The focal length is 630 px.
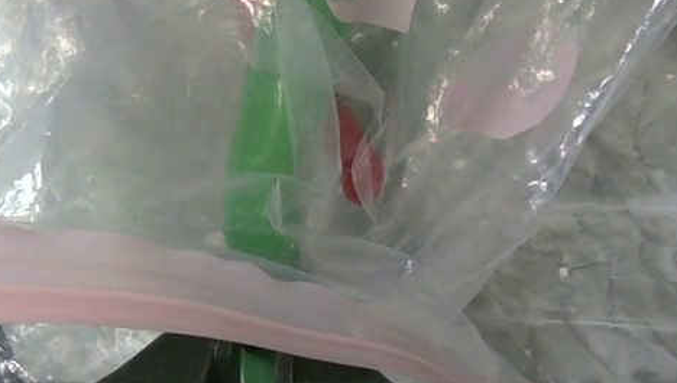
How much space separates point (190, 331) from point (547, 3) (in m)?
0.110

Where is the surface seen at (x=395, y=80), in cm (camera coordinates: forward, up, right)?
(15.9, 2.8, 1.4)

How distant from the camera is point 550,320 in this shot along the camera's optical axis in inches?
6.30

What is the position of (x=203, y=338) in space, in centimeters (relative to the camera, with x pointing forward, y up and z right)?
(9.5, -2.3, -2.1)

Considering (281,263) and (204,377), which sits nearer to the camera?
(204,377)

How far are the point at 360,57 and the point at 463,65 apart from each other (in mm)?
25

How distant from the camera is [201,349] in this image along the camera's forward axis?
0.090 meters

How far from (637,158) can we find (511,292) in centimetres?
4.4

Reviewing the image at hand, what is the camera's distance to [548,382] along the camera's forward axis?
0.162 metres

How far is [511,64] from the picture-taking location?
0.502ft

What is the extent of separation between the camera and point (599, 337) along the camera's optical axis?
15.6 cm

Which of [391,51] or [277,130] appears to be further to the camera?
[391,51]

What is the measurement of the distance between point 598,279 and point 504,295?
2.3 centimetres

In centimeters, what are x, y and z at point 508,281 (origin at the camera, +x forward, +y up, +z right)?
(16.3, -2.3, 4.3)

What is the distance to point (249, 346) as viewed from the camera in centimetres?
9.5

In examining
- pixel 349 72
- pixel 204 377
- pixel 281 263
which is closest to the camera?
pixel 204 377

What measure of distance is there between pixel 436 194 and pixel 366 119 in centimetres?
2.6

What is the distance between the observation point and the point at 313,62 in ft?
0.463

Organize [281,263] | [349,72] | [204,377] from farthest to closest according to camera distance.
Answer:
[349,72] → [281,263] → [204,377]

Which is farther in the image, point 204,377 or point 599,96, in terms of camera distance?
point 599,96

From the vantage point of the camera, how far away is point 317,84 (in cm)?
14.2

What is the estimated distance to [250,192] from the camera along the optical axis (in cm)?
13.3

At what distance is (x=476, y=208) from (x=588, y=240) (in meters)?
0.027
